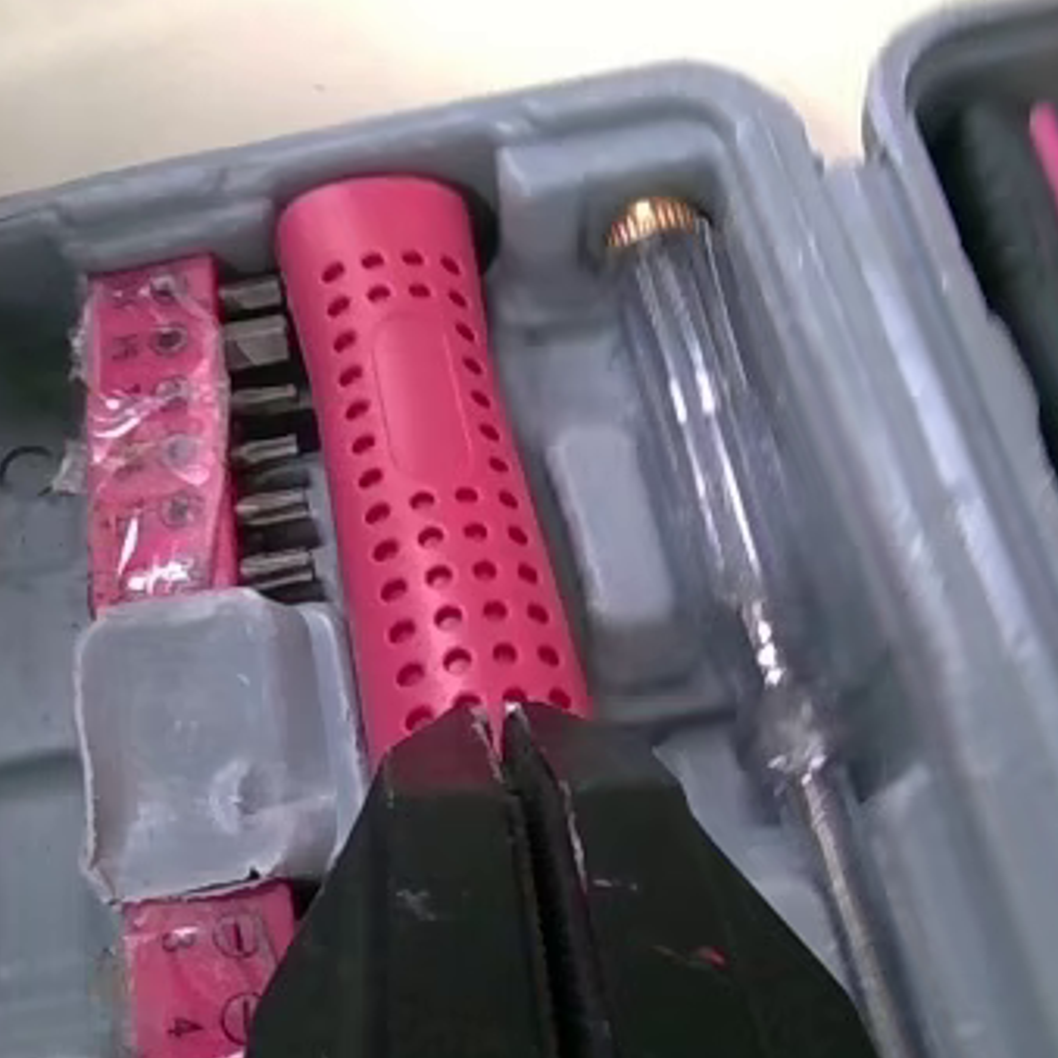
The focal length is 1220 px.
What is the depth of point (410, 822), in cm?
7.4
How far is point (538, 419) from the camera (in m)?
0.137
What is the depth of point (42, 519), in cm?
14.2
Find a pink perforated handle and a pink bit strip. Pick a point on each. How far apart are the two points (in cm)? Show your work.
Pink perforated handle: pixel (454, 600), depth ~ 11.9 cm
Pink bit strip: pixel (1050, 138), depth ~ 13.5 cm
Difference in the image plane ~ 8.6 cm
Depth difference = 13.5 - 11.9 = 1.6 cm
Total distance = sqrt(difference in the image plane**2 + depth difference**2) = sqrt(8.6**2 + 1.6**2) = 8.7 cm
